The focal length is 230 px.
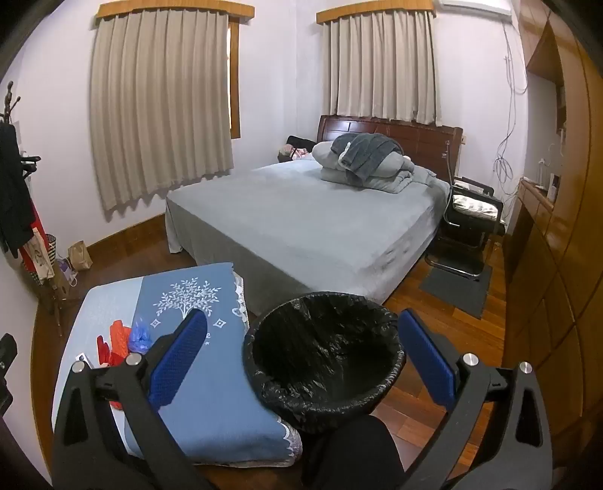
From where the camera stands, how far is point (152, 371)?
0.061 metres

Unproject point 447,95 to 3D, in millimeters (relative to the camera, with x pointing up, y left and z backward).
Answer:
(1561, -1483, -1648)

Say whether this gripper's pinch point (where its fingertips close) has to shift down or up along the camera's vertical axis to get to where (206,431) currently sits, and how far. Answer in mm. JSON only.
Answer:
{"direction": "down", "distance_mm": 294}

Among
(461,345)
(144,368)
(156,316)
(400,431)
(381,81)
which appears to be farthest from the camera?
(381,81)

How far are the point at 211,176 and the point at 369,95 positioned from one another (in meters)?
2.059

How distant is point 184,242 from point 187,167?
0.936 meters

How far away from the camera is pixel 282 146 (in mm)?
3084

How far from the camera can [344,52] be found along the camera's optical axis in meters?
2.046

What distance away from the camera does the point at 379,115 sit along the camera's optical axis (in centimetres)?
220.6

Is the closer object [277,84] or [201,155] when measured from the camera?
[201,155]

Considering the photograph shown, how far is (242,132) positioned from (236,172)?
20.13 inches

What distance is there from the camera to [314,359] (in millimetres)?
554

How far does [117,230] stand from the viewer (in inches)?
70.49

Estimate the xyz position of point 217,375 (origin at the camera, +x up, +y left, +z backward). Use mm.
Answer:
(-263, 176, -399)

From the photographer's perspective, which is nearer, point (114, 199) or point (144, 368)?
point (144, 368)

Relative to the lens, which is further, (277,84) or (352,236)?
(277,84)

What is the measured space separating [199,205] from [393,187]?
1332 millimetres

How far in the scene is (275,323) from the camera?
536 millimetres

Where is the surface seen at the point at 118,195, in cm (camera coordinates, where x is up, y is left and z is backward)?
(49.2, 176.8, -165.2)

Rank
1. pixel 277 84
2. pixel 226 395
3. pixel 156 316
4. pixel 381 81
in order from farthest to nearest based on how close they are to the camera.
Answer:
1. pixel 277 84
2. pixel 381 81
3. pixel 156 316
4. pixel 226 395

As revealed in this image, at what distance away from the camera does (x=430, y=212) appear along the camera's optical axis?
1.451 meters

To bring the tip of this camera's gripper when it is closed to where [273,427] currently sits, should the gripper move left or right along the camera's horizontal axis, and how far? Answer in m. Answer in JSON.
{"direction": "left", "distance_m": 0.053}

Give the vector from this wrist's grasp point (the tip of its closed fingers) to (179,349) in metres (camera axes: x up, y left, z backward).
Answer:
(-0.007, 0.054, 0.049)

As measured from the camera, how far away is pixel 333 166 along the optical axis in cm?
174.8

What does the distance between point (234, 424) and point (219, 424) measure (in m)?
0.029

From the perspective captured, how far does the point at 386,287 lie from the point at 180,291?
88.2 cm

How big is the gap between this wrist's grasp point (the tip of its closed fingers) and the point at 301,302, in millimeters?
463
